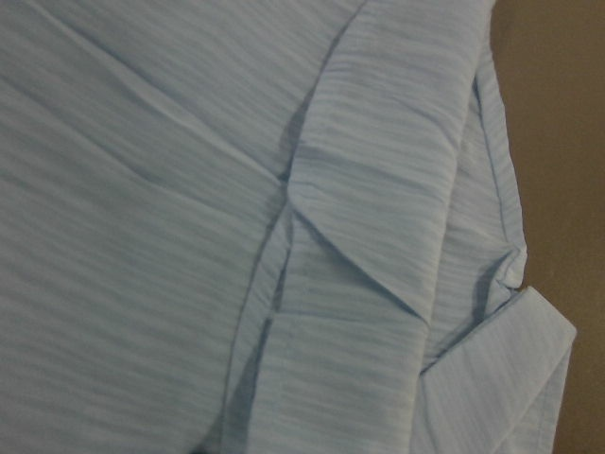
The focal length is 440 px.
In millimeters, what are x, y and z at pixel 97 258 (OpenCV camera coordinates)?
(-59, 10, 126)

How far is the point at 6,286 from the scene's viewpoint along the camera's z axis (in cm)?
11.6

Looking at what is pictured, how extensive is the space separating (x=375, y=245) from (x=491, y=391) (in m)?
0.09

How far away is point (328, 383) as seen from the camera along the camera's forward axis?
0.15 m

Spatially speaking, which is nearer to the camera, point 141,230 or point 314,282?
point 141,230

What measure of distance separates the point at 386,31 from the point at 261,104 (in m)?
0.07

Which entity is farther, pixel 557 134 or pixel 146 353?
pixel 557 134

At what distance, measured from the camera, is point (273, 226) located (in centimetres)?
15.9

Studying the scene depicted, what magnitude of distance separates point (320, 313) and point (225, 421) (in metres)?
0.05

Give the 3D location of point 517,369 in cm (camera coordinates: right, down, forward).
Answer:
(9.9, 6.6, 20.2)

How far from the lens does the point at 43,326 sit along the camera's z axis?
119 mm

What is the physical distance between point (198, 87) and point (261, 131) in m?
0.03

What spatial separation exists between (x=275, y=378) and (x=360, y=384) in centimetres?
3.2

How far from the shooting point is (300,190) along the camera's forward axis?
0.16 meters

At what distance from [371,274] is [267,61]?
0.09 m

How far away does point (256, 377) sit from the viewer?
0.14m

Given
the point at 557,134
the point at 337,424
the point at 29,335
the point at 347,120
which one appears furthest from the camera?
the point at 557,134

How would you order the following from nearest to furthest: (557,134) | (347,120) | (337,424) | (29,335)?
1. (29,335)
2. (337,424)
3. (347,120)
4. (557,134)

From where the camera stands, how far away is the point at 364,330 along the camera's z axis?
15.8cm

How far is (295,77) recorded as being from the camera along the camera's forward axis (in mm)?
169

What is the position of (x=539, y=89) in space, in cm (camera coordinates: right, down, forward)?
(12.4, -7.2, 23.1)

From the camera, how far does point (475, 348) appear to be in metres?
0.19
